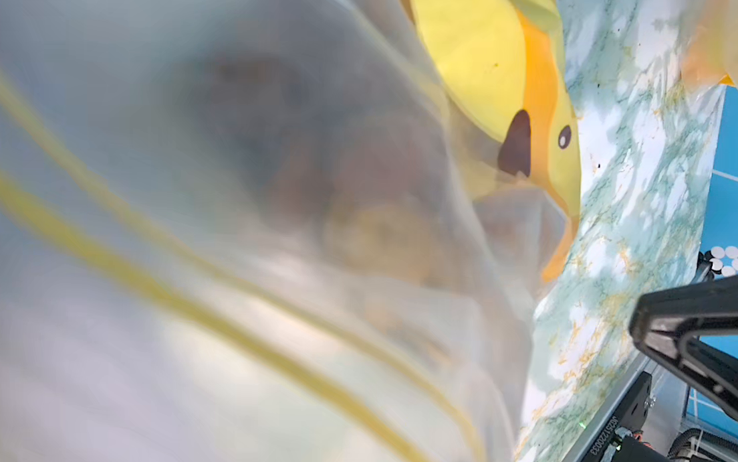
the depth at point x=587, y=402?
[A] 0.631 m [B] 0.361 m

B

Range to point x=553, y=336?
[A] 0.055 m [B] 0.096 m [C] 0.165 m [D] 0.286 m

D

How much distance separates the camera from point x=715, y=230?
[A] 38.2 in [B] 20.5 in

B

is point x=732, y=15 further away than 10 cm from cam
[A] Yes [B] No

A

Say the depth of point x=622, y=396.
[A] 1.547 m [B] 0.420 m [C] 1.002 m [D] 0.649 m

B

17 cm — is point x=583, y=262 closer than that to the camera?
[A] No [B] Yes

A

